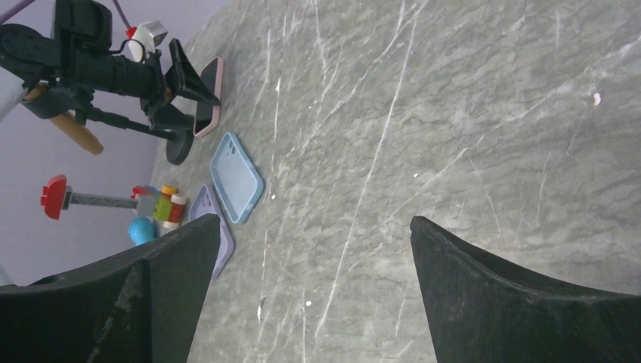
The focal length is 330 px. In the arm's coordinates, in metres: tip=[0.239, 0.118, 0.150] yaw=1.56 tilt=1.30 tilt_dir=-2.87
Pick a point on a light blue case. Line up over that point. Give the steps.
Light blue case: pixel (239, 184)
Where the gripper would land: (454, 247)
Gap right in the image ≈ -0.310 m
Gap up in the image ≈ 0.115 m
Image right, in the arm's axes = (cos(yaw), sin(yaw)) = (cos(1.56), sin(1.56)) = (0.011, 1.000)
Image up, in the arm's axes = (-sin(yaw), cos(yaw)) = (-1.000, 0.011)
Move = gap right · image right + gap up · image up = -0.310 · (0.011, 1.000) + 0.115 · (-1.000, 0.011) = (-0.118, -0.309) m
Goal = tip + move = (0.239, 0.118) + (-0.118, -0.309) = (0.121, -0.191) m
Length of the move = √((-0.118)² + (-0.309)²) = 0.331 m
Already lined up (within 0.02 m)? 0.331 ≥ 0.02, so no
